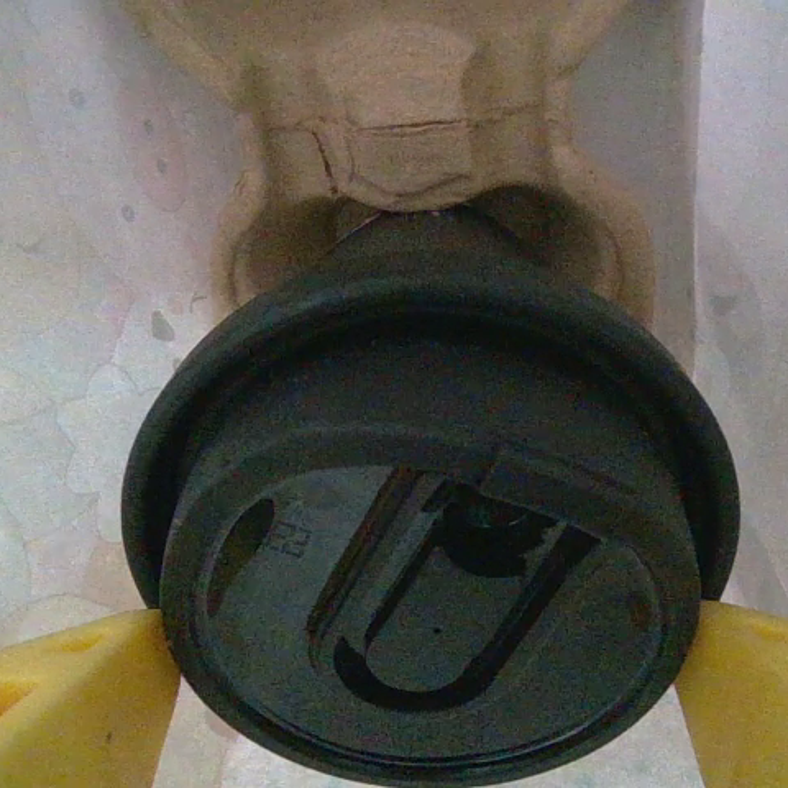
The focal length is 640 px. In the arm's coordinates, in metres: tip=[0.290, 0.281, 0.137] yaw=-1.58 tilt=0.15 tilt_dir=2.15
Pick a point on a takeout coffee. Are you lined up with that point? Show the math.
Takeout coffee: pixel (430, 542)
Where the gripper would land: (426, 637)
Error right in the image ≈ 0.002 m
Error up in the image ≈ 0.025 m
Image right, in the arm's axes = (cos(yaw), sin(yaw)) = (cos(-1.58), sin(-1.58)) = (-0.009, -1.000)
Image up, in the arm's axes = (-sin(yaw), cos(yaw)) = (1.000, -0.009)
Move = error right × image right + error up × image up = 0.002 × (-0.009, -1.000) + 0.025 × (1.000, -0.009) = (0.025, -0.002) m
New position = tip + move = (0.290, 0.281) + (0.025, -0.002) = (0.315, 0.279) m
Distance to move = √(0.025² + (-0.002)²) = 0.025 m
Lined up (within 0.02 m)? 0.025 ≥ 0.02, so no
